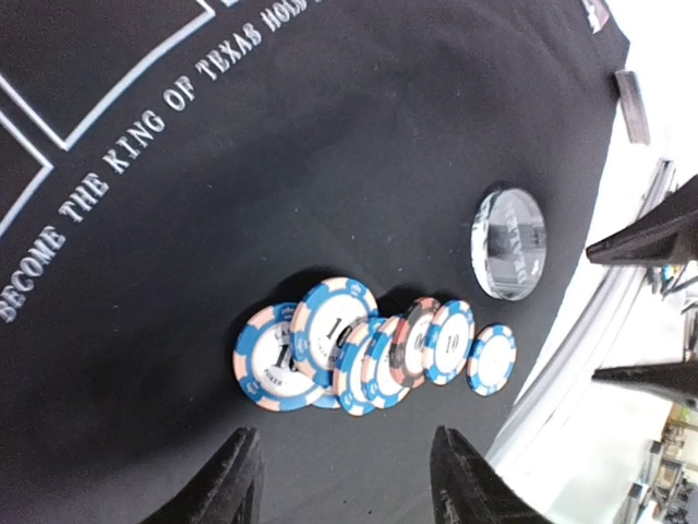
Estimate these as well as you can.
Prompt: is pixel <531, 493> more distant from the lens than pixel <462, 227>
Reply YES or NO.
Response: YES

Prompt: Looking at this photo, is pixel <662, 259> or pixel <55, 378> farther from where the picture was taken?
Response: Pixel <662, 259>

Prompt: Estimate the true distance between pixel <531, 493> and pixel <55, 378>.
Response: 32.1 cm

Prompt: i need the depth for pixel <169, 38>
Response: 10.3 cm

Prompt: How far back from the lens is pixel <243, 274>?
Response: 12.1 cm

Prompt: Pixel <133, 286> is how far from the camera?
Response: 10.3 cm

